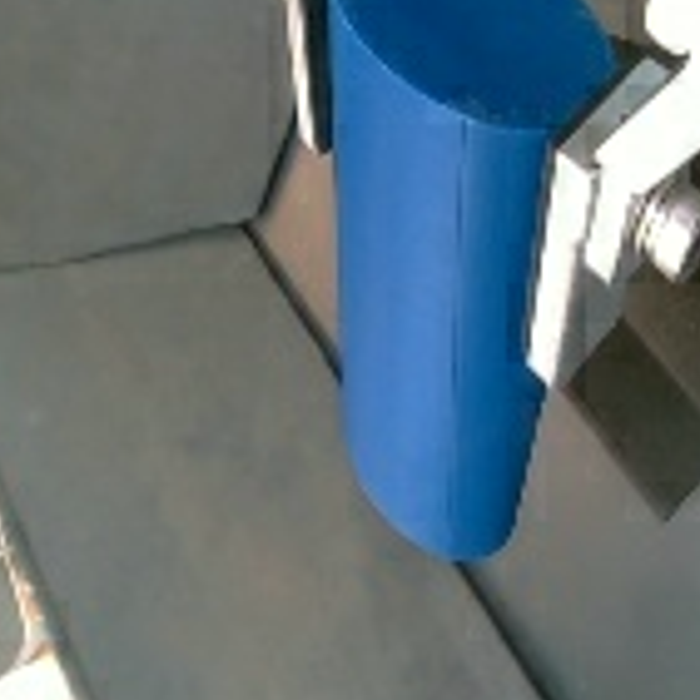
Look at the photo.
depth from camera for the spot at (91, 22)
0.484m
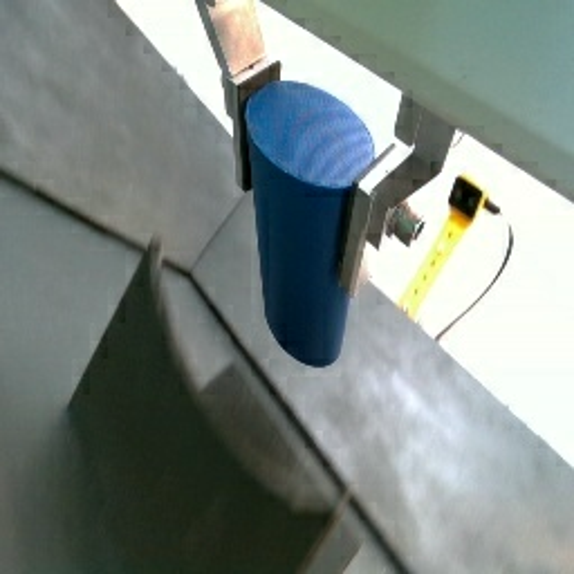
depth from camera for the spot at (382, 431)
0.350m
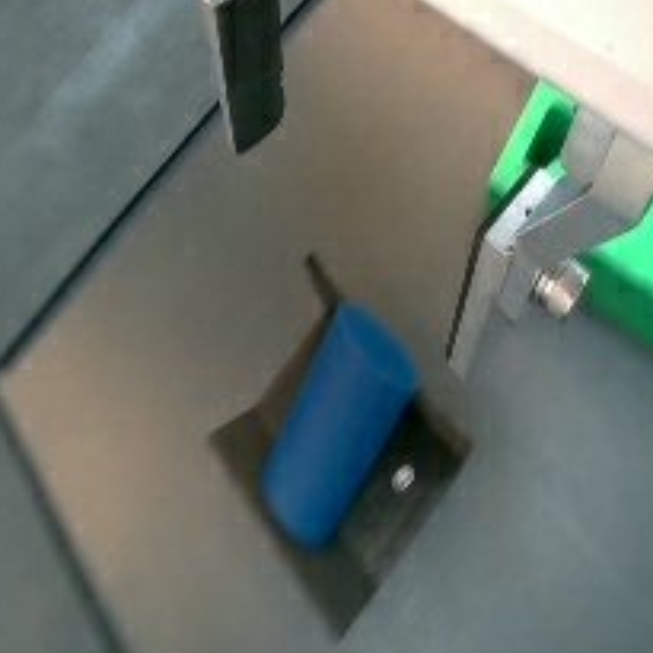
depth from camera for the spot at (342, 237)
0.367m
